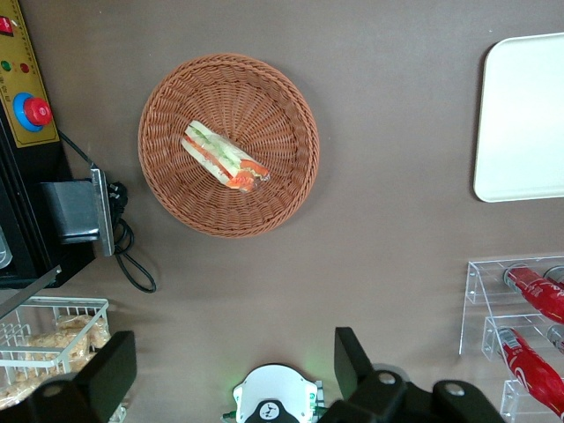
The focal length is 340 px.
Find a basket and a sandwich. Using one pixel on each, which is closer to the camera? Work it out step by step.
Basket: at (177, 203), depth ≈ 58.8 cm
Sandwich: at (222, 158), depth ≈ 49.1 cm
Compare the depths: 49.1 < 58.8
Closer to the camera: sandwich
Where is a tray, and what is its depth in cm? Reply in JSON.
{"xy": [524, 119], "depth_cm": 56.4}
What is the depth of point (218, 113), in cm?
57.1
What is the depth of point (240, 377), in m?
0.763
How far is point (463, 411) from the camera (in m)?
0.090
